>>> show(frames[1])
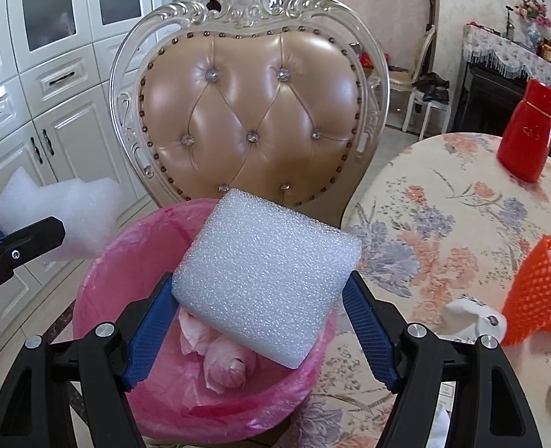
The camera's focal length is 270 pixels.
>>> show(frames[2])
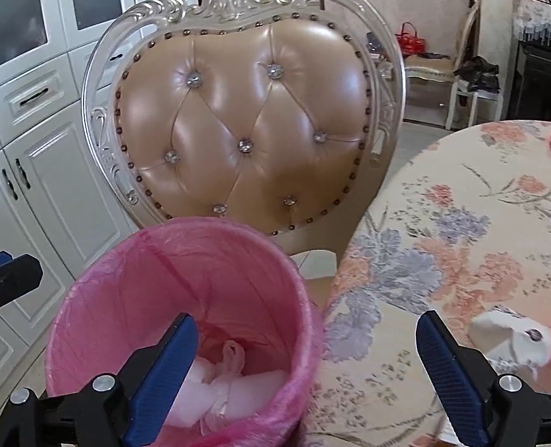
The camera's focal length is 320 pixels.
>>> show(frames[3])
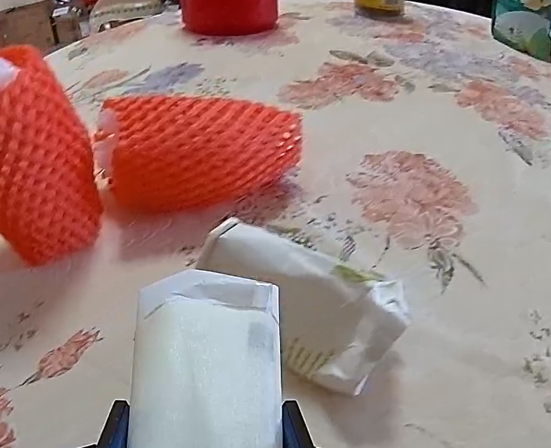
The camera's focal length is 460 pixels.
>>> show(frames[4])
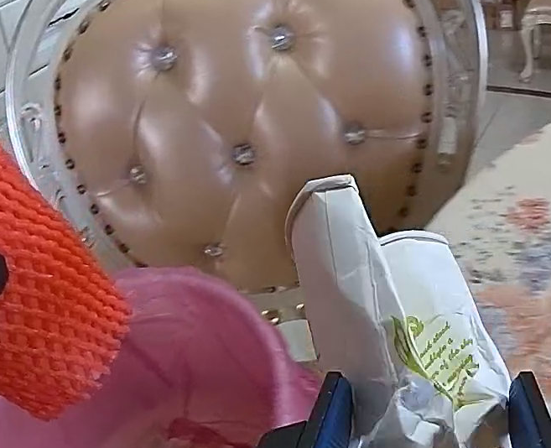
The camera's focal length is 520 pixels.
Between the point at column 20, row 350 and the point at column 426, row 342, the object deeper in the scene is the point at column 20, row 350.
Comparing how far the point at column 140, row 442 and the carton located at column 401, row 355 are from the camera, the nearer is the carton located at column 401, row 355.
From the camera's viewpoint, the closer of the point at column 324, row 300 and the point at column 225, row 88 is the point at column 324, row 300.
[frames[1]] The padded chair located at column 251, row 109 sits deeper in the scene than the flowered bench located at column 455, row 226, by 11.3 cm.
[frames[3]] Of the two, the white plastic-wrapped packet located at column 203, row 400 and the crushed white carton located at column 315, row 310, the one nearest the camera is the white plastic-wrapped packet.
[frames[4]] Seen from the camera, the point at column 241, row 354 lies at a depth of 35.2 cm.
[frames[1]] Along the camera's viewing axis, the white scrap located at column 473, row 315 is 18.3 cm out.
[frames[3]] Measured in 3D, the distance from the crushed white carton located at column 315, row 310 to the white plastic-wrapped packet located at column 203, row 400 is 7.8 cm.
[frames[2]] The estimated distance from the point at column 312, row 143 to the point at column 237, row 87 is 15.1 cm.
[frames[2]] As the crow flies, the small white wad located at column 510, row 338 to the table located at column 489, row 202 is 24.9 cm.
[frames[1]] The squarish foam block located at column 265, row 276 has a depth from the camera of 10.8 cm.
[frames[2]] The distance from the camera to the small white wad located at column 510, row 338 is 17.0 cm.
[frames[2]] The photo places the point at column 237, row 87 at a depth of 46.3 cm.
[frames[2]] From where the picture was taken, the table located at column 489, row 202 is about 35.9 cm away.
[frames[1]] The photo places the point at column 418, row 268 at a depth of 28.4 cm.
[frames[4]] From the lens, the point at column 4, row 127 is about 124.7 cm away.
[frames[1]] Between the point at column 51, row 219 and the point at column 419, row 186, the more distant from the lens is the point at column 419, row 186.
